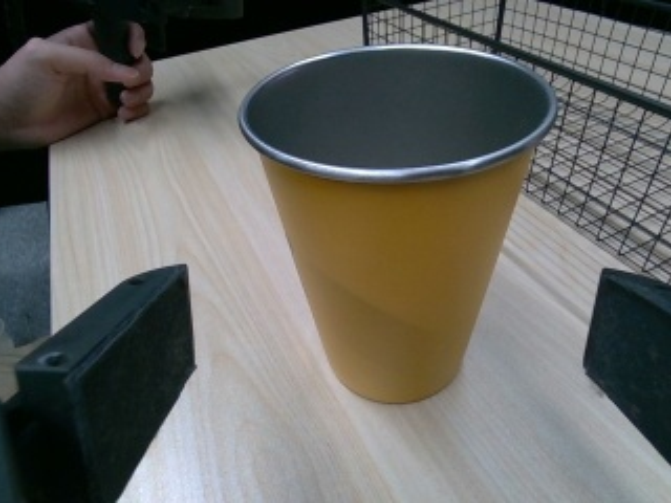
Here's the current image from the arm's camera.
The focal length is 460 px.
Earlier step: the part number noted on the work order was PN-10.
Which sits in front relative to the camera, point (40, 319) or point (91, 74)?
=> Pretty sure it's point (91, 74).
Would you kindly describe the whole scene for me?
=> A yellow cup with a shiny metal rim stands on a pale wooden table, between two dark gripper jaws. A black wire basket is behind it on the right. At the upper left, a person's hand is holding a dark object.
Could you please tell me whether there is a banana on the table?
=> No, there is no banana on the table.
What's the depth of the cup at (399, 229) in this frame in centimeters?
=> The depth is 10.8 centimeters.
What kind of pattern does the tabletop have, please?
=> A light wood grain
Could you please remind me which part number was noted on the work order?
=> PN-10
